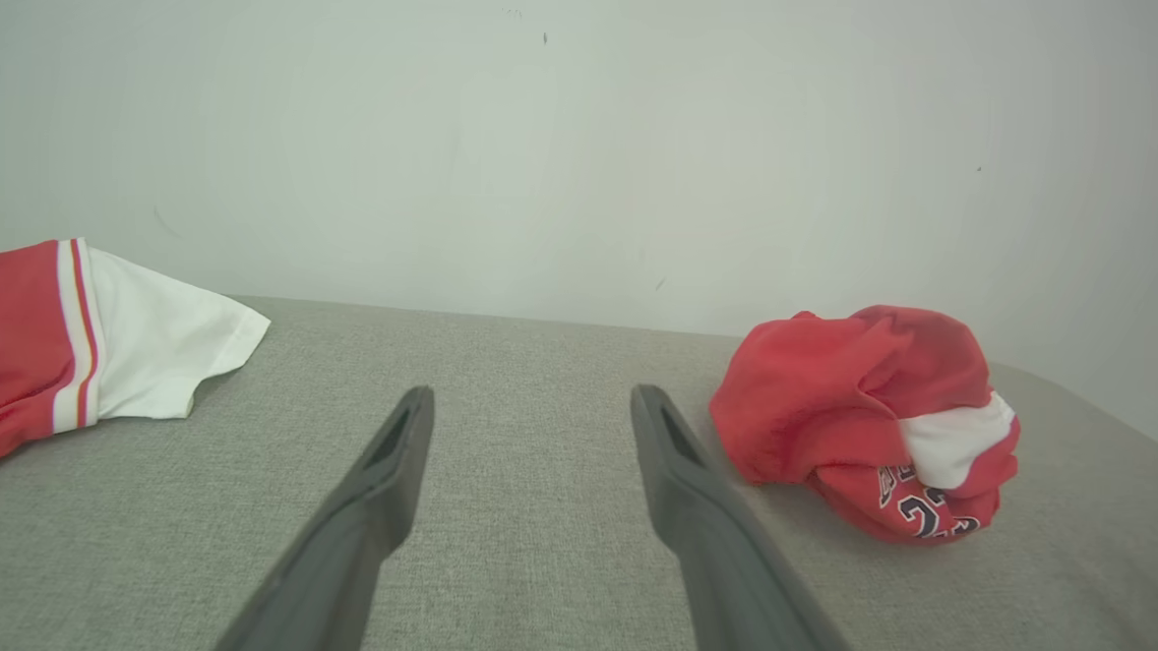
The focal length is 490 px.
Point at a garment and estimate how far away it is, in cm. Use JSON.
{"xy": [862, 413], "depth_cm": 22.7}
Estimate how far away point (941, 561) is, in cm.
25.1
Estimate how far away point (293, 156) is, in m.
0.525
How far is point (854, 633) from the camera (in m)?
0.212
